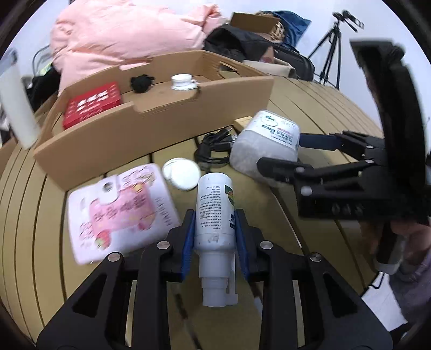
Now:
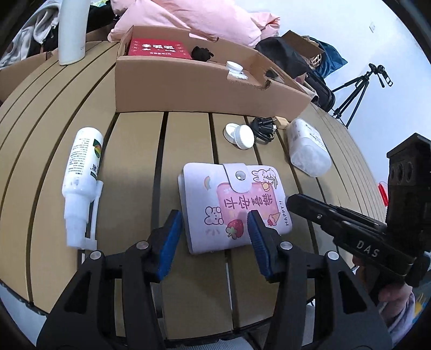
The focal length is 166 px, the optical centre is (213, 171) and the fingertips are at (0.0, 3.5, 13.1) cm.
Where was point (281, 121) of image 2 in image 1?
[244, 123]
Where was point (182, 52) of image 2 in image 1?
[112, 95]
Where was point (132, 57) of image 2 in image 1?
[46, 143]
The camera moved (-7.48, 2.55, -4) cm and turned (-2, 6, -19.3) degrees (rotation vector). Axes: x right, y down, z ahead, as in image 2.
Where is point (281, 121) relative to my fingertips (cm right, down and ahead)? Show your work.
Same point in image 1: (244, 123)
Lens distortion: too large to triangulate
Depth ≈ 25.6 cm
Right of the camera ≈ 11.4 cm
Down from the camera ≈ -8.4 cm
Offset = (right, down, depth) − fingertips = (11.4, -8.4, 25.6) − (0.0, 3.5, 13.1) = (11.4, -11.9, 12.5) cm
Between the fingers? no
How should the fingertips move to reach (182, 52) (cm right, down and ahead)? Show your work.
Same point in image 1: (112, 95)
Lens distortion: too large to triangulate
Depth ≈ 22.5 cm
Right of the camera ≈ -5.4 cm
Down from the camera ≈ -20.2 cm
Offset = (right, down, depth) − fingertips = (-5.4, -20.2, 22.5) − (0.0, 3.5, 13.1) = (-5.4, -23.7, 9.4) cm
Between the fingers? no
